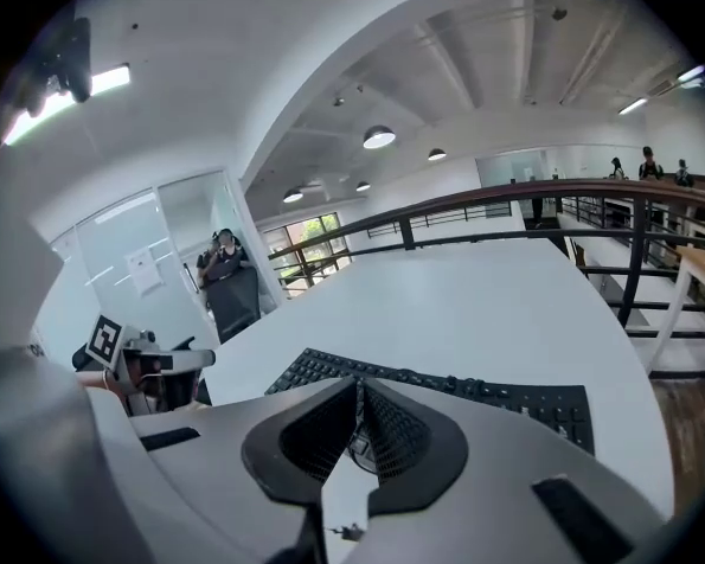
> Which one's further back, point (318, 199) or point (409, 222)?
That would be point (318, 199).
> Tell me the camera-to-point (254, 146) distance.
4.9 feet or so.
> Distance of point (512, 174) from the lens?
It's about 12.8 feet away.
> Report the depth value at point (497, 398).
That's 0.4 feet.
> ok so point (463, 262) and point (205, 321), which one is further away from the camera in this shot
Point (205, 321) is deeper.
